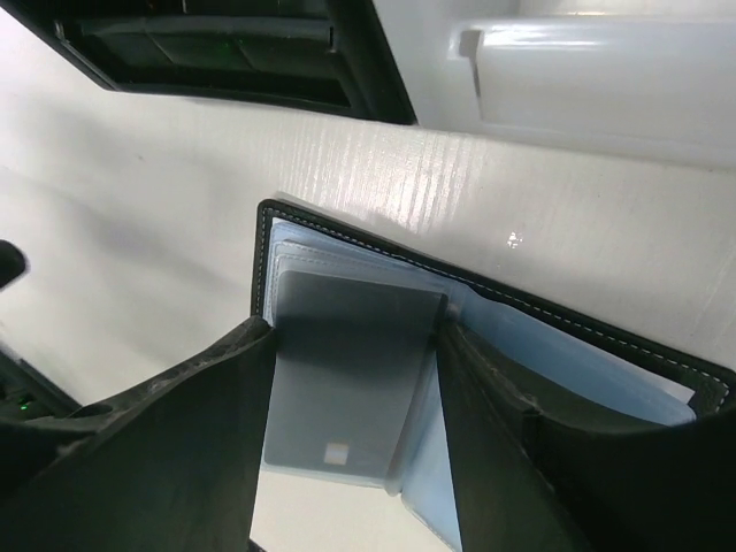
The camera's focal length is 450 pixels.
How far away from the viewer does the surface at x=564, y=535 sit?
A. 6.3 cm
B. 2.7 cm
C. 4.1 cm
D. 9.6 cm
A
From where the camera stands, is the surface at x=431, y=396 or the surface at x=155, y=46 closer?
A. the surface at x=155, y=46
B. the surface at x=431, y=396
A
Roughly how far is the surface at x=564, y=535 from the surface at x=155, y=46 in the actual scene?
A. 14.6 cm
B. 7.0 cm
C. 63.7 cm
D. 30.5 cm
A
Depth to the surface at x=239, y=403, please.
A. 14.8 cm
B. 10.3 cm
B
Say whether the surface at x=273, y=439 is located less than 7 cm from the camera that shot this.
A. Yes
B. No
B
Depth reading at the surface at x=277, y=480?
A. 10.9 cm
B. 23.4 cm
B
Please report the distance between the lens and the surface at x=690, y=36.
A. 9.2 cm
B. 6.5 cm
B
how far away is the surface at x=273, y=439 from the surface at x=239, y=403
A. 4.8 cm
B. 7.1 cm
B
